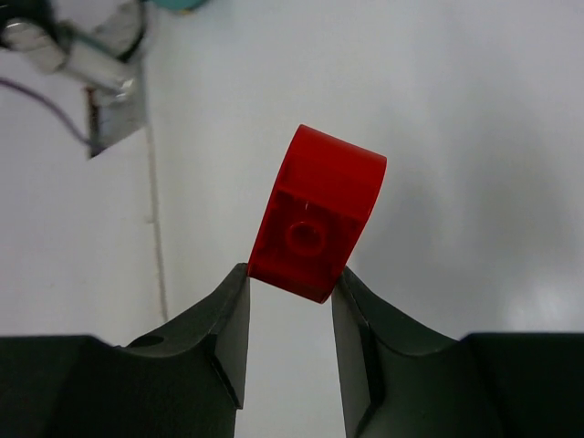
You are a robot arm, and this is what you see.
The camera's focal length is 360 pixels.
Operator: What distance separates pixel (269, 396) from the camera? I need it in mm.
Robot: 323 millimeters
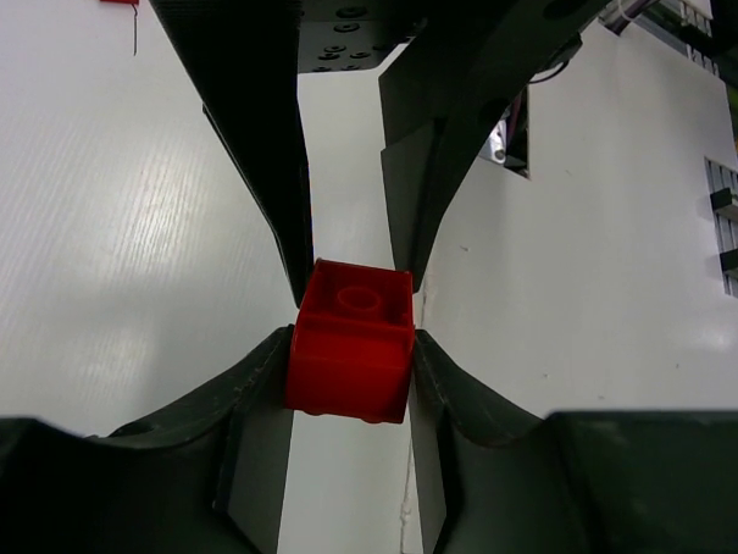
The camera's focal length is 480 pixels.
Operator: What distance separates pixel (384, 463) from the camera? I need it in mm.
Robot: 403 millimeters
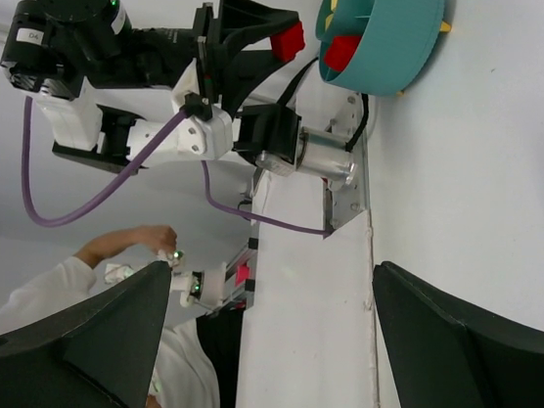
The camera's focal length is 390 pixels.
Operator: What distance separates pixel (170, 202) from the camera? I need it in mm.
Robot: 1687 millimeters
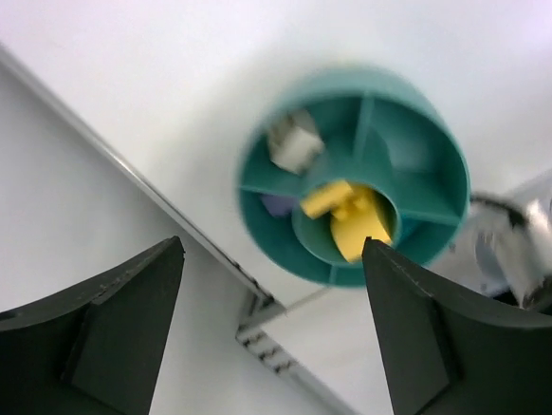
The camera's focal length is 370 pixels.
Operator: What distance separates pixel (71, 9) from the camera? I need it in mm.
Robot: 297 millimeters
